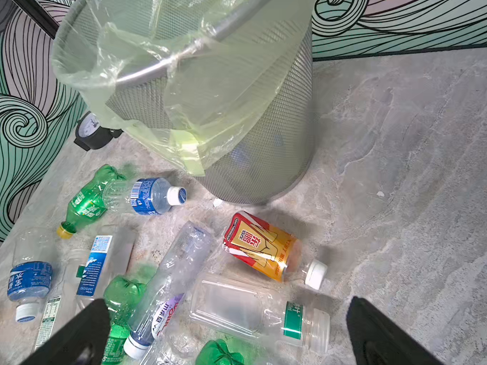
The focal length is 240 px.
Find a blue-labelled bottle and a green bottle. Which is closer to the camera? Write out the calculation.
Blue-labelled bottle: at (34, 247), depth ≈ 55.9 cm
Green bottle: at (87, 208), depth ≈ 48.0 cm
Comparison: 48.0 < 55.9
Answer: green bottle
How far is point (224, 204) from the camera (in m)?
0.42
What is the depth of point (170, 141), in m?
0.22
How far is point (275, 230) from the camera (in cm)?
31.8
